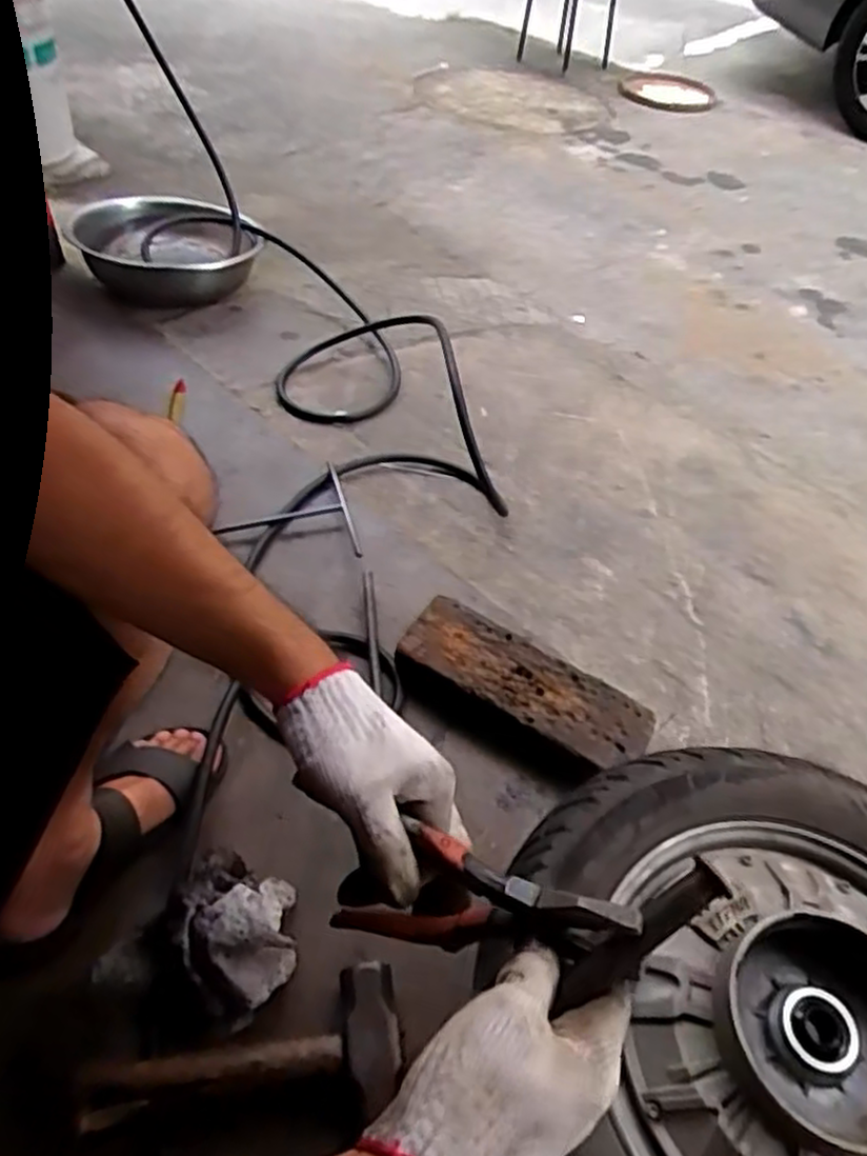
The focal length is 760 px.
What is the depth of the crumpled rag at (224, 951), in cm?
65.9
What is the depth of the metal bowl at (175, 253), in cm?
144.2
